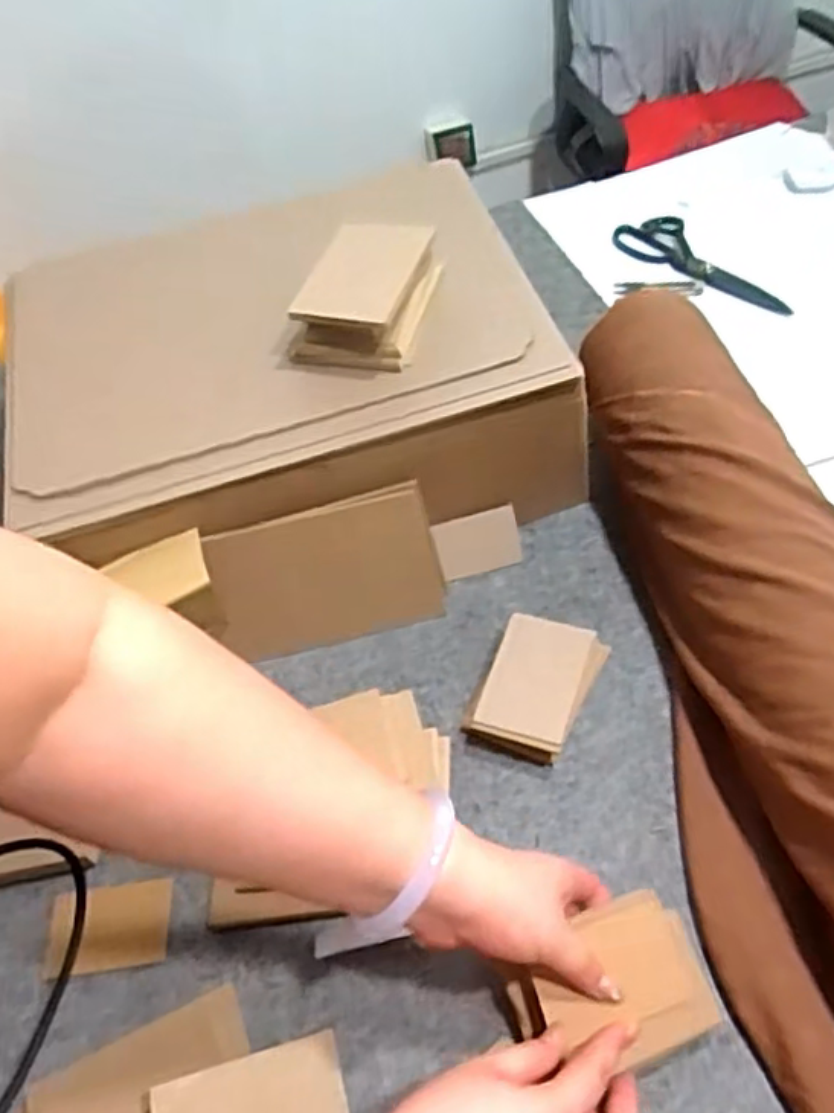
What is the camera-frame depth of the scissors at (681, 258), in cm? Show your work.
Opposite edges: (611, 236), (790, 307)
Physical size parallel to the image plane ≈ 22.3 cm
Size in the image = √((790 − 611)² + (307 − 236)²) = 193 px
Focal length ≈ 850 px
Distance = focal length × physical size ÷ size in the image = 850 × 22.3 ÷ 193 = 98.2 cm
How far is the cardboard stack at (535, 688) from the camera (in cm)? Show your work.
Opposite edges: (566, 623), (509, 752)
Physical size parallel to the image plane ≈ 10.9 cm
Size in the image = √((566 − 509)² + (752 − 623)²) = 141 px
Distance = focal length × physical size ÷ size in the image = 850 × 10.9 ÷ 141 = 65.7 cm
